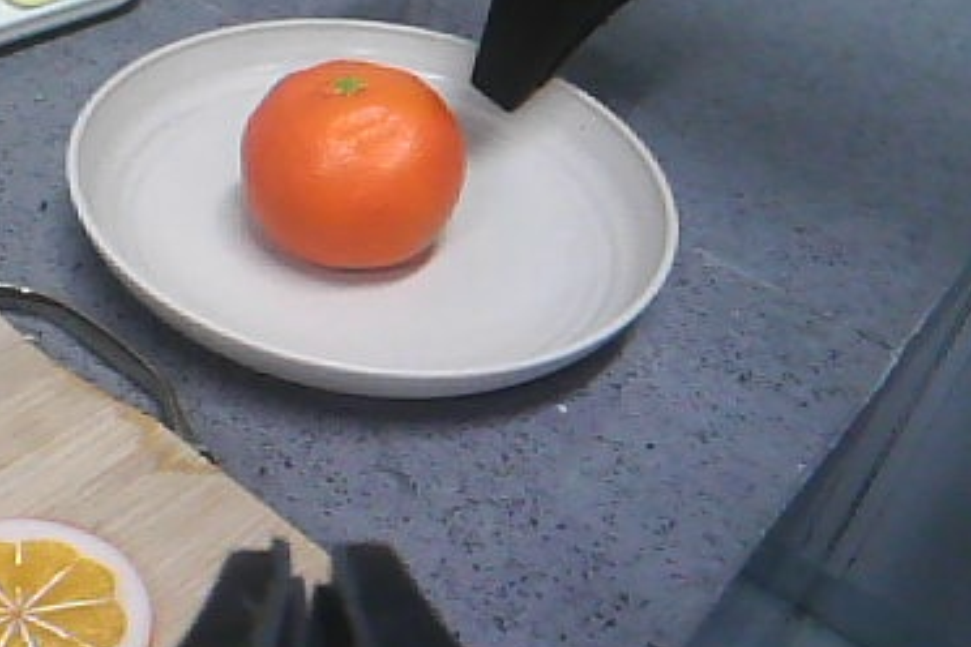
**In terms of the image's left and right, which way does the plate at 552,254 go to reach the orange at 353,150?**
left

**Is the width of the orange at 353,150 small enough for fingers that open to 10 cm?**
yep

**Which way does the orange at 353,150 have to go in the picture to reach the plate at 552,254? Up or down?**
down

